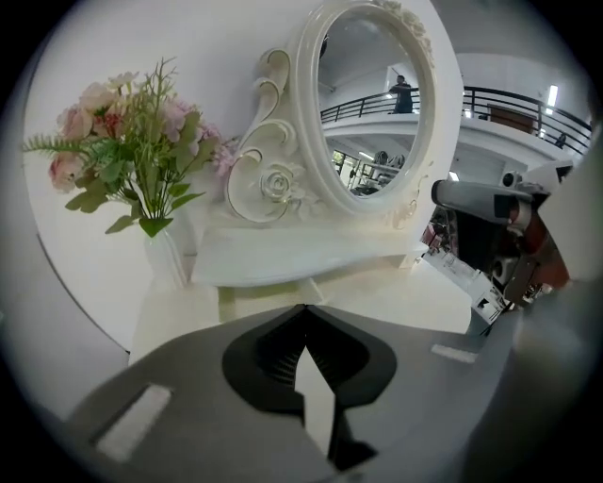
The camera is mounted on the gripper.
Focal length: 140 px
Query: Please tell me the depth of the point at (243, 291) as seen from the camera. (in metres) Digits only.
Result: 0.24
Query: The point at (208, 258) vs the point at (253, 310), which is nearer the lens?
Result: point at (208, 258)
Query: What's the camera-distance offset of the point at (379, 272) beyond the point at (237, 284)? (in metres) Digits only.
Result: 0.25
